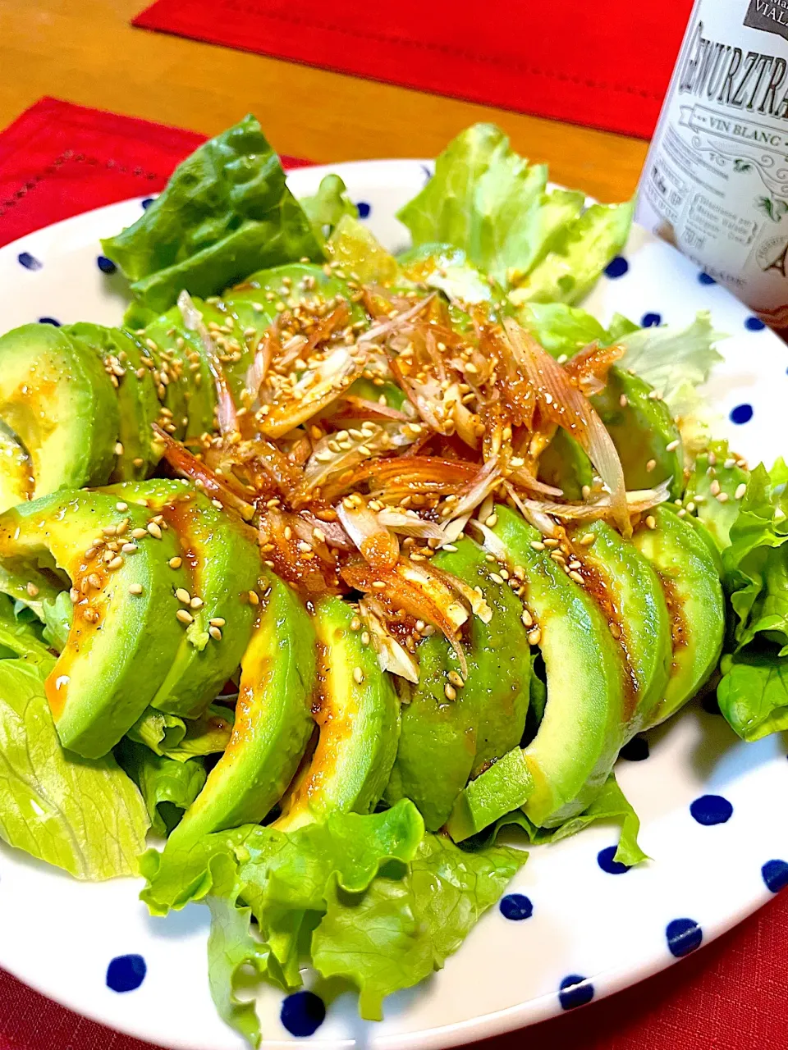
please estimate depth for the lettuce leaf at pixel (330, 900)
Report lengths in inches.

10.3

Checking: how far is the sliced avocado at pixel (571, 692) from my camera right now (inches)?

11.6

